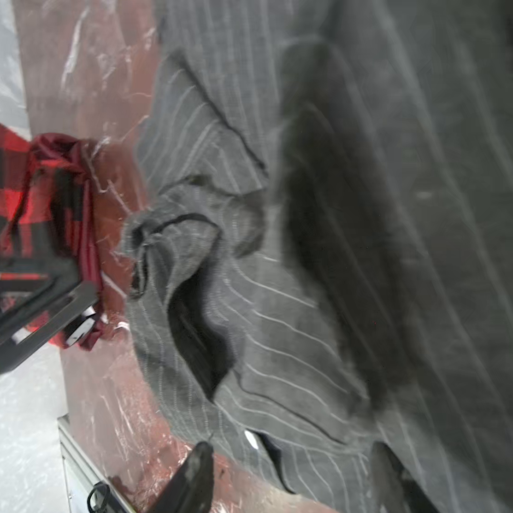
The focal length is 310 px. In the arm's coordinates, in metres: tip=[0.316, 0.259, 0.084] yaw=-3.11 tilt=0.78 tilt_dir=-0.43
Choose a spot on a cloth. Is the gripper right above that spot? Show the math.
Cloth: at (26, 179)
Spot straight below the gripper: (337, 412)
Error right in the picture ≈ -0.399 m
Error up in the picture ≈ 0.119 m
Picture right, in the arm's axes = (cos(yaw), sin(yaw)) = (cos(-3.11), sin(-3.11)) = (-1.000, -0.032)
Picture up, in the arm's axes = (-sin(yaw), cos(yaw)) = (0.032, -1.000)
Move = error right × picture right + error up × picture up = -0.399 × (-1.000, -0.032) + 0.119 × (0.032, -1.000) = (0.403, -0.106) m
New position = tip + move = (0.316, 0.259) + (0.403, -0.106) = (0.719, 0.153) m
Distance to move = √(0.403² + (-0.106)²) = 0.417 m
Lined up (within 0.02 m)? 0.417 ≥ 0.02, so no
